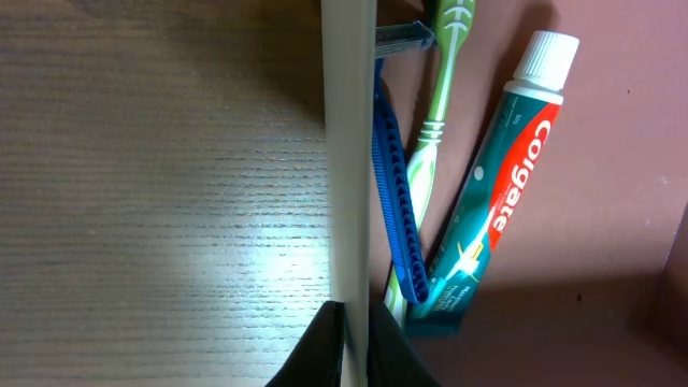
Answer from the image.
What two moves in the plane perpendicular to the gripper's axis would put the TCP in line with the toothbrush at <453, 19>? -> Right: 3.9 cm, up: 7.3 cm.
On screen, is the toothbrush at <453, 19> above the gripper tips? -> Yes.
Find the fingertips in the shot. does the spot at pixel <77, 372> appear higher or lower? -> Lower.
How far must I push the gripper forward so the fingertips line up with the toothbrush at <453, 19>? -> Approximately 7.1 cm.
